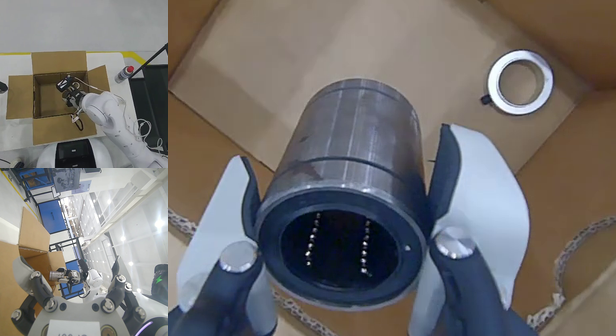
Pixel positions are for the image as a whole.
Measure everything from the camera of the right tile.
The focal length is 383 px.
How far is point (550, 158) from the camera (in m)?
0.28
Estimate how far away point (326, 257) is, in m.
0.11
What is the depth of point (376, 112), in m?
0.12
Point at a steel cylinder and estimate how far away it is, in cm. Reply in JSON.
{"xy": [339, 234], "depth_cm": 11.5}
